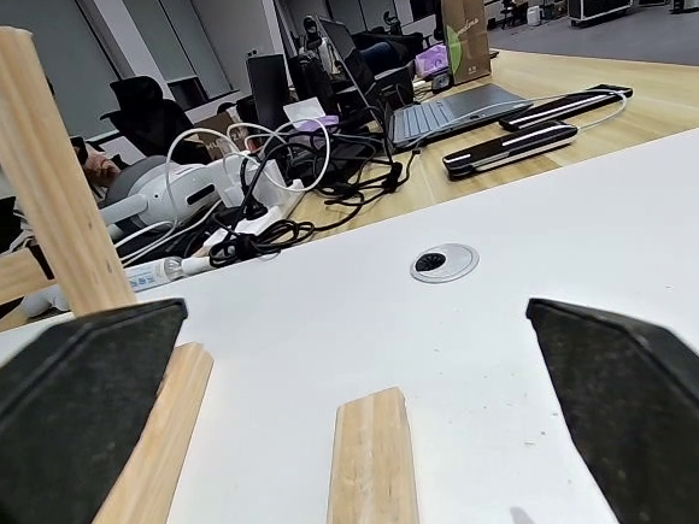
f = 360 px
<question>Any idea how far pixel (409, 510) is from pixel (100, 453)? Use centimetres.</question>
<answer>12 centimetres.</answer>
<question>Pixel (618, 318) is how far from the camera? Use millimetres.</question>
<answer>67 millimetres.</answer>
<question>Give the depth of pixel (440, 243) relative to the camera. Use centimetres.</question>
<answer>35 centimetres.</answer>
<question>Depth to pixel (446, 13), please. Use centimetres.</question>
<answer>111 centimetres.</answer>
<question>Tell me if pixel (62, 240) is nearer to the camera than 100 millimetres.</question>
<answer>No.</answer>
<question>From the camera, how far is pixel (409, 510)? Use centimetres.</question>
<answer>14 centimetres.</answer>
